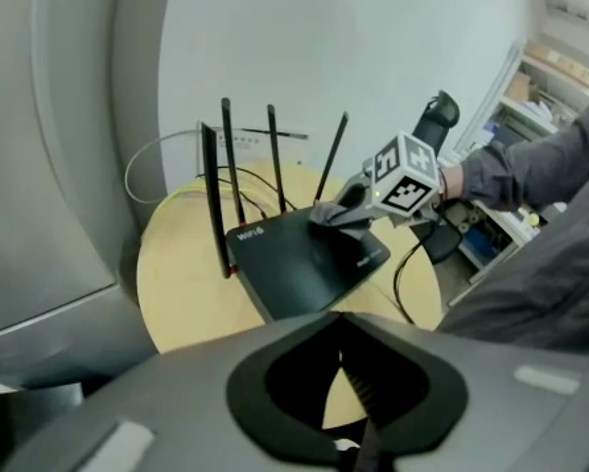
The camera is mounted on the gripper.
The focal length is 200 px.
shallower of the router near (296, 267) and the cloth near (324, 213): router
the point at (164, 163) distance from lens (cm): 48.0
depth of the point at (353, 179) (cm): 33.1
